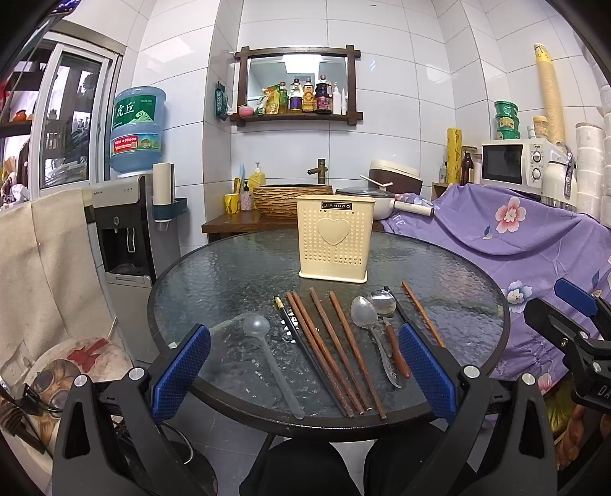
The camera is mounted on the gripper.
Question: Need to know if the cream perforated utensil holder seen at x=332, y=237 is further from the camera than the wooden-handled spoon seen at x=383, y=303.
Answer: Yes

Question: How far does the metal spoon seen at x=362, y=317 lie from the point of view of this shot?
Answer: 30.7 cm

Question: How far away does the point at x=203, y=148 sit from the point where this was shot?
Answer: 91.5 cm

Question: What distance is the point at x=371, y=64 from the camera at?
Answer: 106.4 cm

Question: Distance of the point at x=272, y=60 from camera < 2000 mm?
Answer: Yes

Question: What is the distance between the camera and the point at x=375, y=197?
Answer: 92.7 cm

